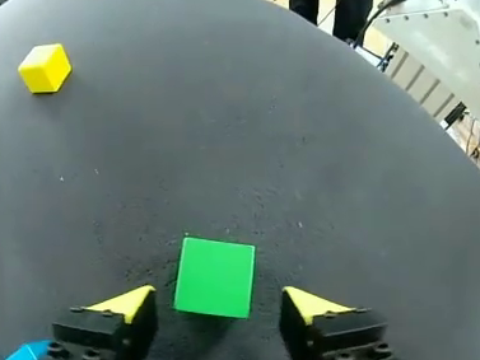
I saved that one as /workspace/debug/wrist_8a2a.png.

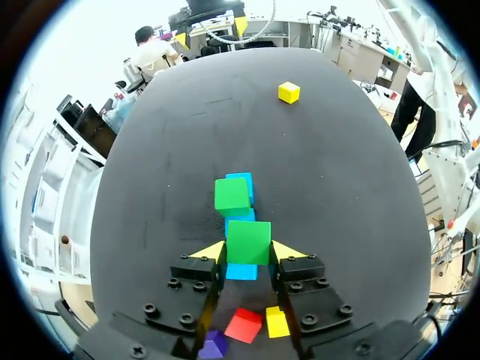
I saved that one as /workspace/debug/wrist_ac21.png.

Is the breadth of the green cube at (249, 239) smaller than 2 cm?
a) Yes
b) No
b
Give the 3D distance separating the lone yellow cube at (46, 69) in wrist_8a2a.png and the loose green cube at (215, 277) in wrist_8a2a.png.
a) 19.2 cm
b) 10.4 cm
a
